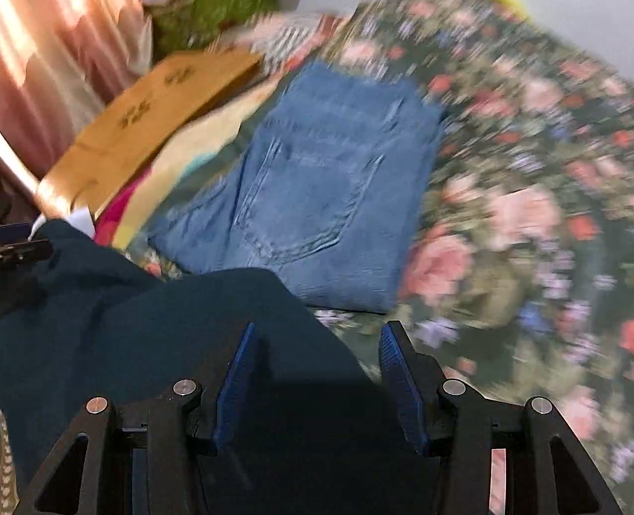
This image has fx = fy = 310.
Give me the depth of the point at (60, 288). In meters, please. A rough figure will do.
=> 0.18 m or so.
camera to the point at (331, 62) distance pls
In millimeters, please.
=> 358 mm, roughly.
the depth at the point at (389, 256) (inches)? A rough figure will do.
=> 7 in or so.
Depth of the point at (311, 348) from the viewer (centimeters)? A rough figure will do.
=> Approximately 14 cm.
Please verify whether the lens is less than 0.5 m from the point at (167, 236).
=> yes
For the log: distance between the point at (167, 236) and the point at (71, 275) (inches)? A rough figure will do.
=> I'd say 4 in.
